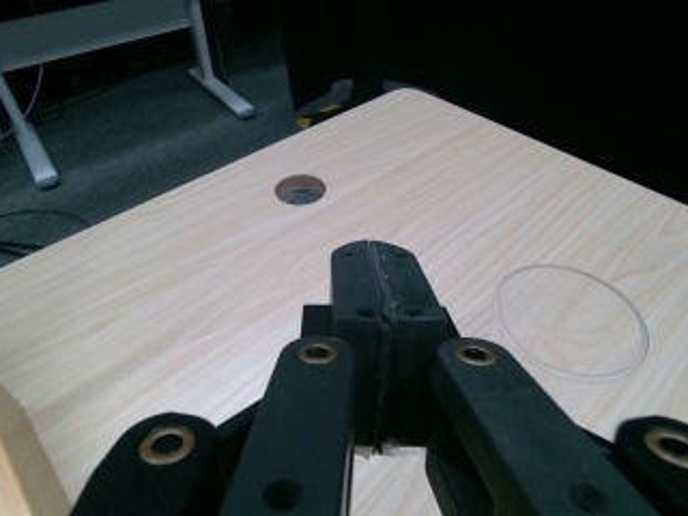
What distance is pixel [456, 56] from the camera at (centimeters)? 119.7cm
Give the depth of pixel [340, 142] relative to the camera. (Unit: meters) 0.519m
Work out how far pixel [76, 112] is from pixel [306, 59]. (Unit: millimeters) 1095mm
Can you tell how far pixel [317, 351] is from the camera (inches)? 3.0in
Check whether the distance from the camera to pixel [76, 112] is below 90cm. no
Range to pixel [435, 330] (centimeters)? 8.2cm
